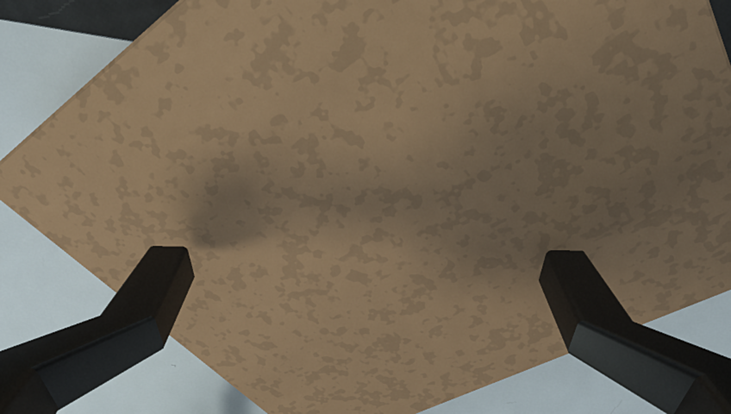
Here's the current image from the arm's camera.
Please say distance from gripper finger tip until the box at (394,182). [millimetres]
20 mm.
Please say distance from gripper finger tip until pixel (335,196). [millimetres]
17 mm.
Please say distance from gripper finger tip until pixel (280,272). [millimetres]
25 mm.
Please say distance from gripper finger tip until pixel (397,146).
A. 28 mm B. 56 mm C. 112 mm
A.
